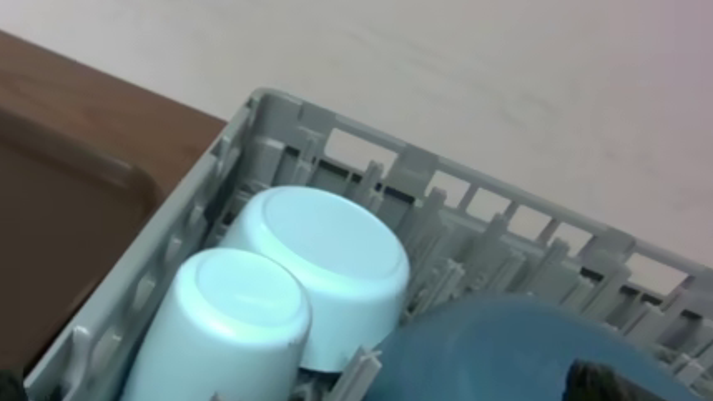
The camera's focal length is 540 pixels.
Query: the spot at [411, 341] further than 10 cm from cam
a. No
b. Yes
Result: b
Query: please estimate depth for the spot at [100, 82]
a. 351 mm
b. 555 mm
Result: b
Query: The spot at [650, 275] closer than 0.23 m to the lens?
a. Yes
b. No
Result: b
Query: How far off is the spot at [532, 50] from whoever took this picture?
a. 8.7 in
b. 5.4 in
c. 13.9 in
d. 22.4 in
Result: d
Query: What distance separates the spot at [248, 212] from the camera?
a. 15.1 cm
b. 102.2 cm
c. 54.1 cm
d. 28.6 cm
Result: d
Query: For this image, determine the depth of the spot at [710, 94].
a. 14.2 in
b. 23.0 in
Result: b
